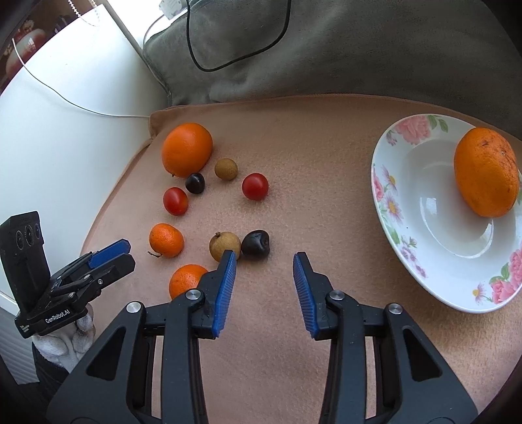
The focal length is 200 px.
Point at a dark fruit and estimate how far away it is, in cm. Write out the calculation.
Location: (255, 243)
Edges: (255, 230), (255, 260)
Size in pixels = 260 - 230 = 30 px
Real size ~ 2.3 cm
Depth = focal length * real size / size in pixels = 200 * 2.3 / 30 = 15.3 cm
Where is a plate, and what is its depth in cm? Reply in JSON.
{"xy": [394, 208], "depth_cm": 11.6}
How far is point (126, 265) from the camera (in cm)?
14.4
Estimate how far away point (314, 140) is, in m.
0.21
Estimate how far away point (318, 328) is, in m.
0.06
